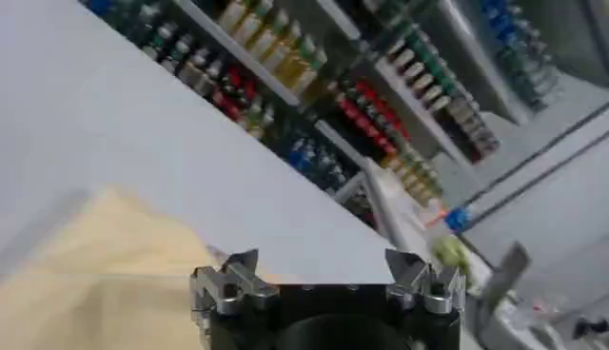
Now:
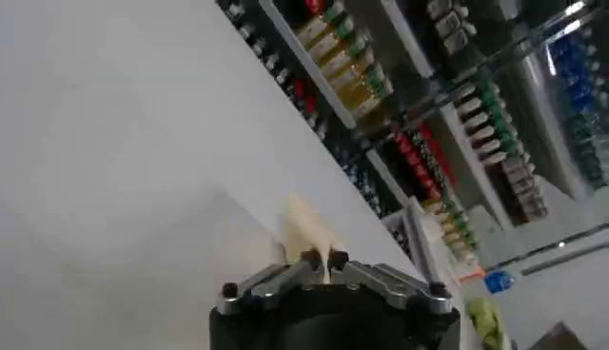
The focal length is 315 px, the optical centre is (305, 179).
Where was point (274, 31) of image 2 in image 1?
[195, 25]
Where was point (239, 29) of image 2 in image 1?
[158, 29]
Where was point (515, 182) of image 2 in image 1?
[463, 122]
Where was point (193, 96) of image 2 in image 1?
[54, 107]
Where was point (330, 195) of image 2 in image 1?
[247, 172]
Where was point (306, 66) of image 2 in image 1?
[235, 53]
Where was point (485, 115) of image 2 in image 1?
[420, 64]
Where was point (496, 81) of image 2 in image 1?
[422, 29]
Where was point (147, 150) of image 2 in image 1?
out of view
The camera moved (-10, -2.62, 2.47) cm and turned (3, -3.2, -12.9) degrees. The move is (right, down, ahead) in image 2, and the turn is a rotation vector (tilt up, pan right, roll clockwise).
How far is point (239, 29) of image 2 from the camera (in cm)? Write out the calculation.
Same point in image 1: (158, 29)
Lens distortion: small
With the camera's turn undone = (158, 29) rotated by (-3, 3.2, 12.9) degrees = (215, 26)
Shift in x = 215 - 239 = -24 px
Pixels from centre = 215 - 305 = -90 px
Depth = (focal length * move right - pixels from centre * move ahead) / shift = (315 * (-10) - (-90) * 2.47) / (-24) = (-3150 - (-222.3)) / (-24) = -2927.7 / (-24) = 122.0 cm
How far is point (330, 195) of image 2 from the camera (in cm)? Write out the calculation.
Same point in image 1: (247, 172)
Lens distortion: small
With the camera's turn undone = (247, 172) rotated by (-3, 3.2, 12.9) degrees = (266, 178)
Shift in x = 266 - 330 = -64 px
Pixels from centre = 266 - 305 = -39 px
Depth = (focal length * move right - pixels from centre * move ahead) / shift = (315 * (-10) - (-39) * 2.47) / (-64) = (-3150 - (-96.33)) / (-64) = -3053.67 / (-64) = 47.7 cm
